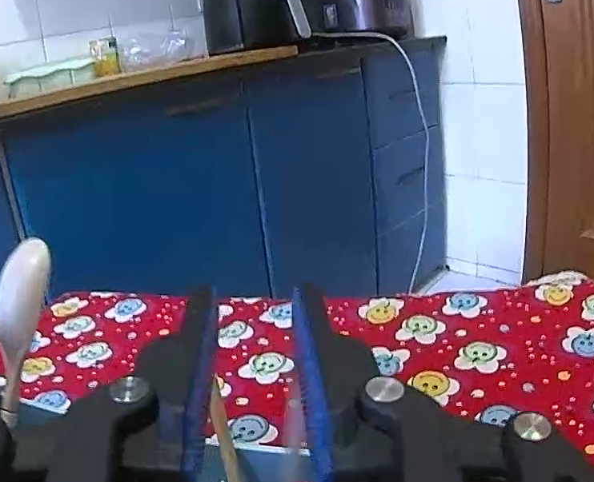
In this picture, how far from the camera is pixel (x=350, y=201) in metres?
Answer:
1.20
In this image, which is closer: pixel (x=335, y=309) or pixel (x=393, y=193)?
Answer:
pixel (x=335, y=309)
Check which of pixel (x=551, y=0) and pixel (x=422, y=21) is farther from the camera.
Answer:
pixel (x=422, y=21)
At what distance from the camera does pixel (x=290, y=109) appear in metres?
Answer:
1.00
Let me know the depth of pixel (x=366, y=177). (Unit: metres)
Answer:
1.23
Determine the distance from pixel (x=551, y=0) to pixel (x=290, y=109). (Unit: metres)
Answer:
0.80
